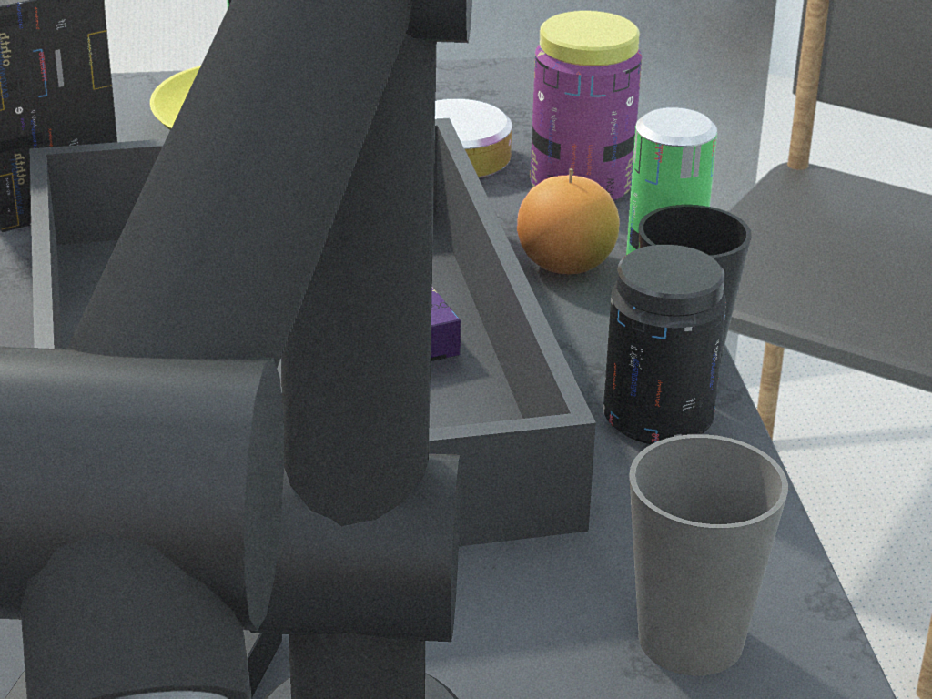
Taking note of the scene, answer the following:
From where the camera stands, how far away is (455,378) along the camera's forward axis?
45.78 inches

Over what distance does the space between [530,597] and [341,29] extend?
0.446m

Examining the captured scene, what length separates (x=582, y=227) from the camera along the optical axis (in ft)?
4.077

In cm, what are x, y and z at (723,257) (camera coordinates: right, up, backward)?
(15.8, 5.7, -111.7)

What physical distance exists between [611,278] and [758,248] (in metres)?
0.980

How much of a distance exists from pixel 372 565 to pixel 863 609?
5.646 feet

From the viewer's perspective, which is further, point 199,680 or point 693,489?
point 693,489

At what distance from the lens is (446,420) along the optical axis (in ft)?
3.683

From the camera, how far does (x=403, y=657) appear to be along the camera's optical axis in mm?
796

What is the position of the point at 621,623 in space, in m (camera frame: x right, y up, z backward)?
(0.083, -0.146, -0.969)

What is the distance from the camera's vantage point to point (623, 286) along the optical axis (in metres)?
1.068

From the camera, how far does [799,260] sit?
2200mm

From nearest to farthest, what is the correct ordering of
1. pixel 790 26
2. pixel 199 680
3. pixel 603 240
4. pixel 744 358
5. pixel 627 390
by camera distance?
pixel 199 680
pixel 627 390
pixel 603 240
pixel 744 358
pixel 790 26

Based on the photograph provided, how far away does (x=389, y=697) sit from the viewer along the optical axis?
80.3 cm

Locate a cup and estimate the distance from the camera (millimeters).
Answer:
[697, 560], 883 millimeters

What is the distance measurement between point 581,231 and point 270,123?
0.670 meters

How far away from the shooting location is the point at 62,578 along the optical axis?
0.500 m

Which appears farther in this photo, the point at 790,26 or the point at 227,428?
the point at 790,26
